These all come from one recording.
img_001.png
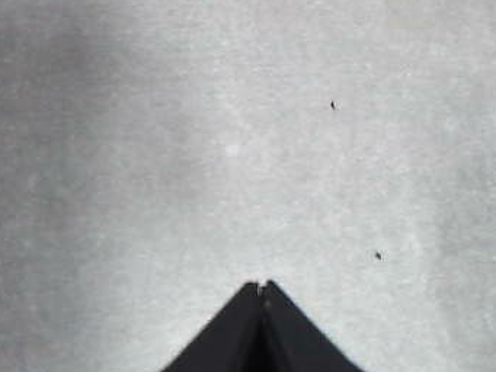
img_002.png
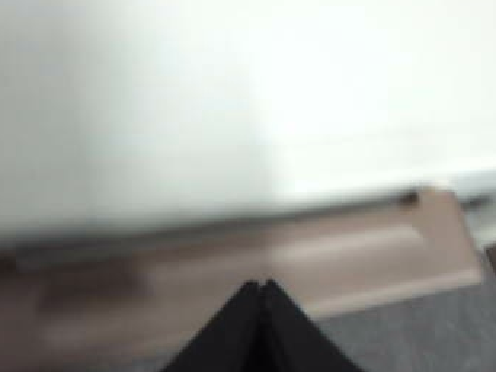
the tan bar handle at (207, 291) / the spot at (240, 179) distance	2.8 centimetres
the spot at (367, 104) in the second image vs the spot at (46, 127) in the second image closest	the spot at (46, 127) in the second image
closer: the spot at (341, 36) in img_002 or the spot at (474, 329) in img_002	the spot at (341, 36) in img_002
